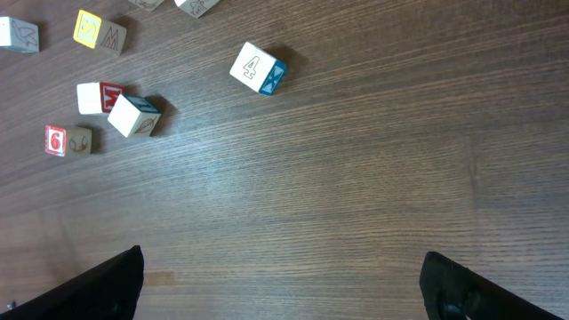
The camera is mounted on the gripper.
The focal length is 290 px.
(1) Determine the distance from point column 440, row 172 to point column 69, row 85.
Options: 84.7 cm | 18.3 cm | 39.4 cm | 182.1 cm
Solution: 39.4 cm
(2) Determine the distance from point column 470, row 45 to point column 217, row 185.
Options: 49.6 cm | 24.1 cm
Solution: 24.1 cm
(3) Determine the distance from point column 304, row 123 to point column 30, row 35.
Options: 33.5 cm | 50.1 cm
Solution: 33.5 cm
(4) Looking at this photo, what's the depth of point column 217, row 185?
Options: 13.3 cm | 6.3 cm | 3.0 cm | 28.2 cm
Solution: 28.2 cm
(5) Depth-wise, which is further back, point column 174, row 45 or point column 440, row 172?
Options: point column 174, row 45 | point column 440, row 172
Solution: point column 174, row 45
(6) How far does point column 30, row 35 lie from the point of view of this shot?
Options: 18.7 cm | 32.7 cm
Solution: 32.7 cm
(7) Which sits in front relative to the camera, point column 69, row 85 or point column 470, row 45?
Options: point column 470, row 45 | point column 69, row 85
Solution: point column 470, row 45
